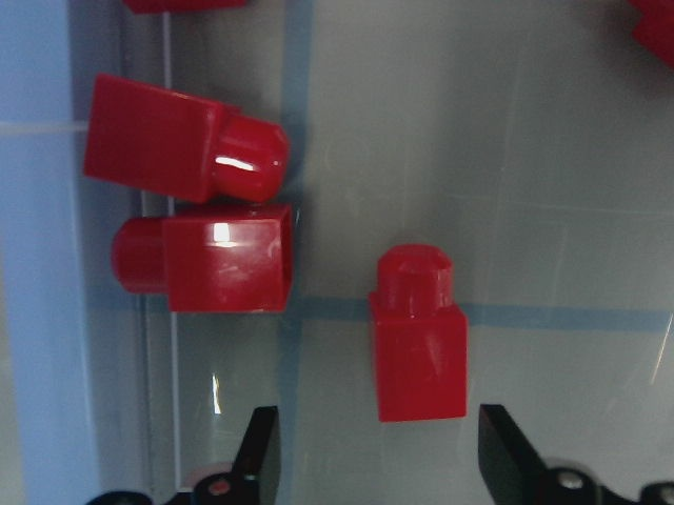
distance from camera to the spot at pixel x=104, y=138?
0.143 meters
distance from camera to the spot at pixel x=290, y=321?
0.199 meters
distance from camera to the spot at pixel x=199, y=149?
0.145 meters
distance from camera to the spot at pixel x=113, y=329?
0.193 meters
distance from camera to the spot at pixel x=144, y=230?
0.157 meters
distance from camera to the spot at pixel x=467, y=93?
0.180 meters
